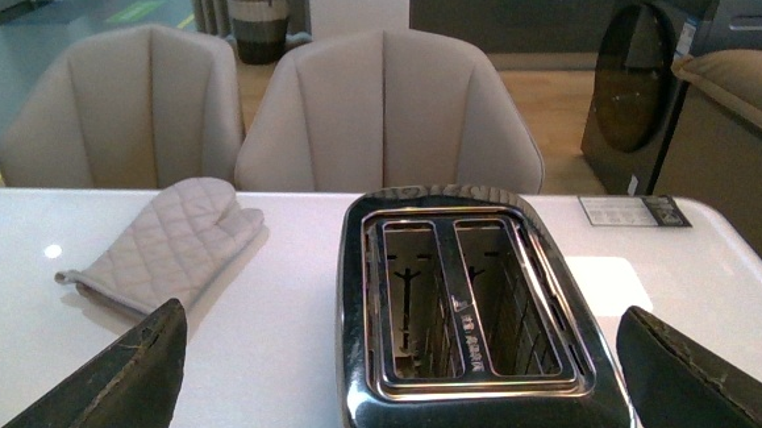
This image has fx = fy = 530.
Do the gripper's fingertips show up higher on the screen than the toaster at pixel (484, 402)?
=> Yes.
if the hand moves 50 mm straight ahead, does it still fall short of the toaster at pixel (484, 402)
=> yes
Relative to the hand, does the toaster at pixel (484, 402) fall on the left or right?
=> With respect to the fingers, the toaster at pixel (484, 402) is located on the right.
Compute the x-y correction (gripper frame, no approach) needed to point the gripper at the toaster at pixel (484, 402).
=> Aligning the claw with the toaster at pixel (484, 402) in gripper coordinates takes 55 mm right and 146 mm down.
